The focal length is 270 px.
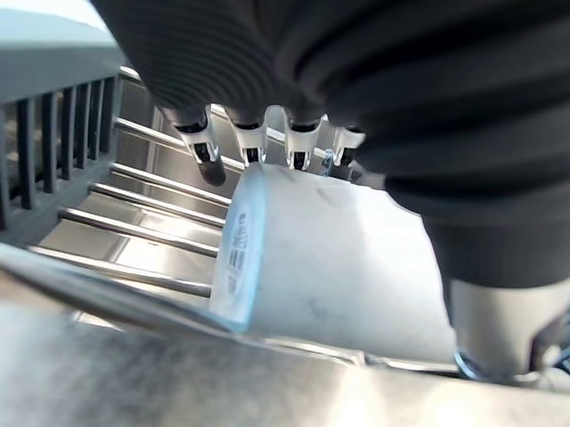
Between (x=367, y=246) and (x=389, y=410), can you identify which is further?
(x=367, y=246)

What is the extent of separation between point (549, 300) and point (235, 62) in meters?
0.099

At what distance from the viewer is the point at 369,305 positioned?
0.321 ft

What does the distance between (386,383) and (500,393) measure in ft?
0.121

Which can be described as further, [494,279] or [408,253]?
[408,253]

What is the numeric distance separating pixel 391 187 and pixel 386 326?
0.056 meters

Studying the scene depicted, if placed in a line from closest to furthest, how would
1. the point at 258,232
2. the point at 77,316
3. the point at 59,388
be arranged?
the point at 59,388 → the point at 77,316 → the point at 258,232

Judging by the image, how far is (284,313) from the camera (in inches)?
3.64

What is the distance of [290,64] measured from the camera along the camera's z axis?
61 millimetres

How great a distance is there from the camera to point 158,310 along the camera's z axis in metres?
0.079

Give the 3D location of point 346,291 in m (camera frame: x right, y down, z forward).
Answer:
(0.019, 0.026, 0.099)

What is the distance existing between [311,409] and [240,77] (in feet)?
0.287

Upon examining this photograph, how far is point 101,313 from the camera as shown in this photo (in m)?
0.076

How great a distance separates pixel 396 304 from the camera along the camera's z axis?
9.9cm

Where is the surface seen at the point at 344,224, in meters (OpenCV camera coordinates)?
(0.022, 0.001, 0.116)

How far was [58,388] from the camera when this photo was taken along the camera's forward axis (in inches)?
1.94

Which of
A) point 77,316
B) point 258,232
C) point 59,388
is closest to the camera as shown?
point 59,388

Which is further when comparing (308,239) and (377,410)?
(308,239)

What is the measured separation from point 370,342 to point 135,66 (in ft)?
0.374

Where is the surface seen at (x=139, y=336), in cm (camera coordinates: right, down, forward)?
(-3.5, 2.6, 6.0)

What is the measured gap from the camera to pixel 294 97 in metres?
0.092

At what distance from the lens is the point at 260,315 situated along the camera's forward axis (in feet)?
0.296

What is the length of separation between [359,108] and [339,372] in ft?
0.211
